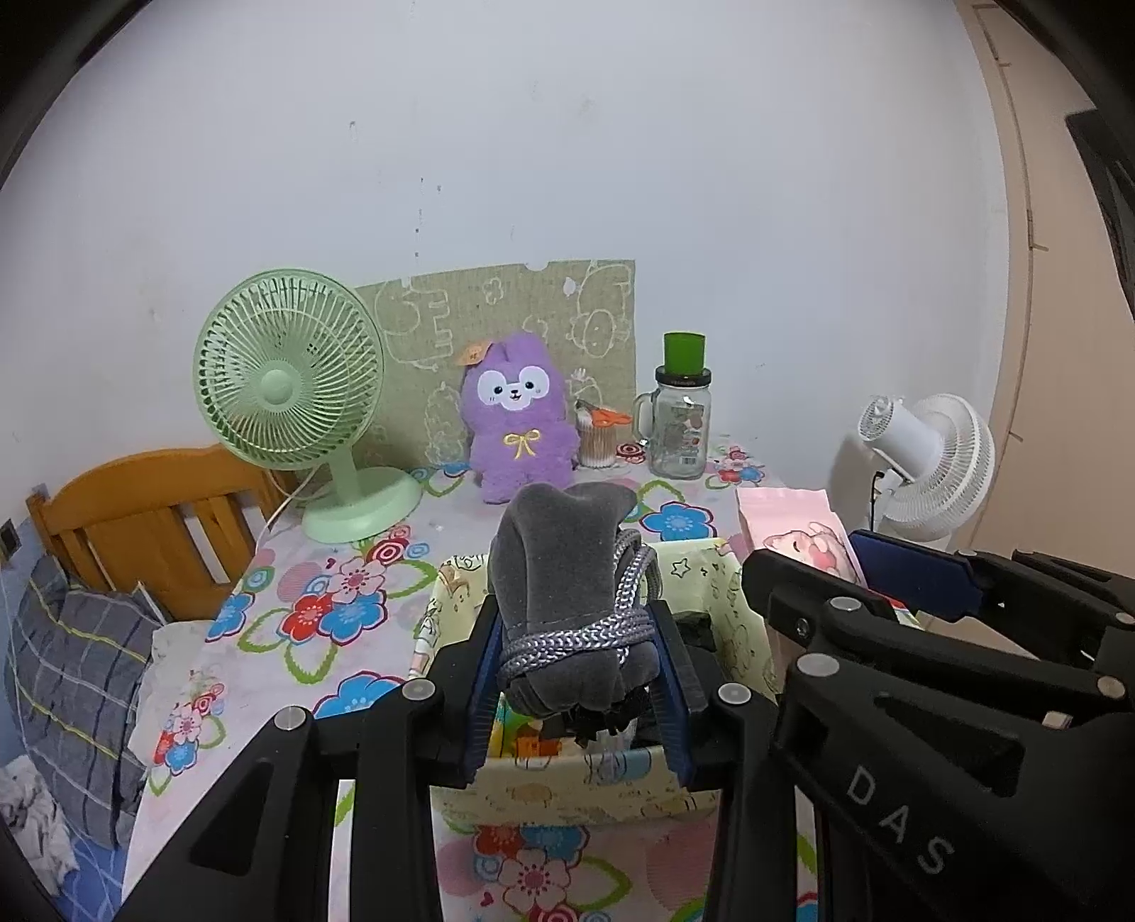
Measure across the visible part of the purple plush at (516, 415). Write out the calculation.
Real size ≈ 12.5 cm
Endpoints: (469, 427), (564, 404)
Size in the image = √((564 − 469)² + (427 − 404)²) = 98 px
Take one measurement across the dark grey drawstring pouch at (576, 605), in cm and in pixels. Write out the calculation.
Real size ≈ 4.7 cm
Endpoints: (567, 489), (585, 708)
Size in the image = √((585 − 567)² + (708 − 489)²) = 220 px
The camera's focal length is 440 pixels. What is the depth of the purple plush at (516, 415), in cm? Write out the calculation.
Distance from the camera = focal length × real size / size in the image = 440 × 12.5 / 98 = 56.1 cm
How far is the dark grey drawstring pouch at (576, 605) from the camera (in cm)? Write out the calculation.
Distance from the camera = focal length × real size / size in the image = 440 × 4.7 / 220 = 9.4 cm
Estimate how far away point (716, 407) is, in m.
0.69
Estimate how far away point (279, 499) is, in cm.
59.1
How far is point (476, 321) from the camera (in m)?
0.57
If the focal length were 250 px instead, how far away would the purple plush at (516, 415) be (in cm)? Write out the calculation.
Distance from the camera = focal length × real size / size in the image = 250 × 12.5 / 98 = 31.9 cm
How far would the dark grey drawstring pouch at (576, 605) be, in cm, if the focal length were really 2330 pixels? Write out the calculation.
Distance from the camera = focal length × real size / size in the image = 2330 × 4.7 / 220 = 49.8 cm
